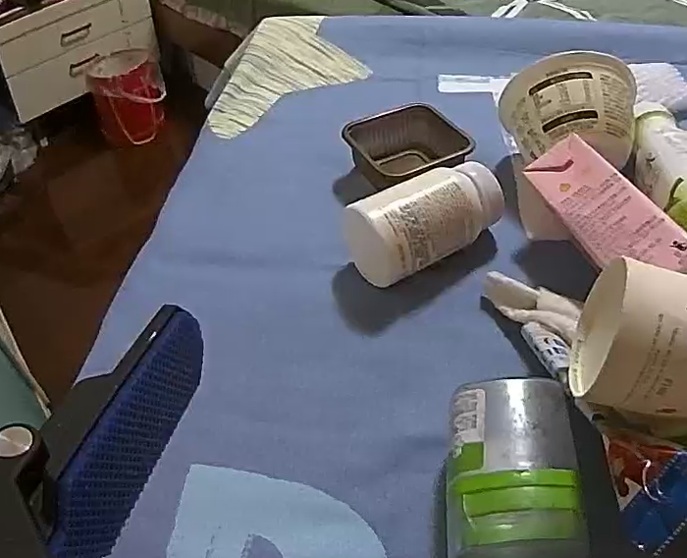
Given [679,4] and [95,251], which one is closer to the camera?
[679,4]

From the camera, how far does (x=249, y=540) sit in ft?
0.773

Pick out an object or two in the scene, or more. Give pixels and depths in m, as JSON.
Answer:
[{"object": "paper cup", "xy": [680, 345], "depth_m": 0.173}, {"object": "red bucket", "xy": [128, 95], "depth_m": 1.773}, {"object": "tub", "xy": [566, 100], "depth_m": 0.322}, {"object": "white pill bottle", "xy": [420, 223], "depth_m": 0.305}, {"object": "pink carton", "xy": [607, 212], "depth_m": 0.270}, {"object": "blue cloth table", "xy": [269, 247], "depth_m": 0.361}]

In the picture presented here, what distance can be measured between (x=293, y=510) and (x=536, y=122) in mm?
252

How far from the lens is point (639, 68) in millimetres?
436

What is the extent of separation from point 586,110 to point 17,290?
60.54 inches

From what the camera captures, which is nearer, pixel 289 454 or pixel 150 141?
pixel 289 454

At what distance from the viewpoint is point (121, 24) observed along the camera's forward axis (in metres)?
1.823

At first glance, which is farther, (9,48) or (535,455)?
(9,48)

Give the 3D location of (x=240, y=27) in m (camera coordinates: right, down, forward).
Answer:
(-0.297, -0.668, 1.538)

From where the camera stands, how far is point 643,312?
7.00 inches

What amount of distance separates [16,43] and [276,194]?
1.715 meters

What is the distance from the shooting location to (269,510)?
245 mm

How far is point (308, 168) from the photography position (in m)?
0.415

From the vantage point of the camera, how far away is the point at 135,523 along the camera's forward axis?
9.55 inches

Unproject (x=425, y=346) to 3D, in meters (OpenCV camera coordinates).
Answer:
(0.040, 0.034, 0.298)

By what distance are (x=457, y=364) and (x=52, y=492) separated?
0.772 feet

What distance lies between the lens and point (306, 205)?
0.385 metres
